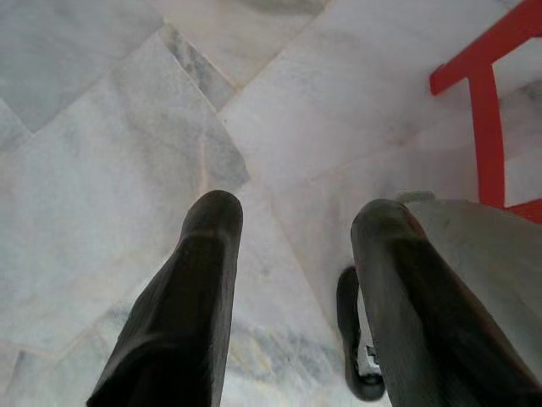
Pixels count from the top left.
est. distance the spot at (x=381, y=136) to the spot at (x=429, y=95) (mm): 113
lens-to-spot at (x=244, y=32) distance (mm): 617
camera depth of the spot at (x=102, y=175) (mm): 601
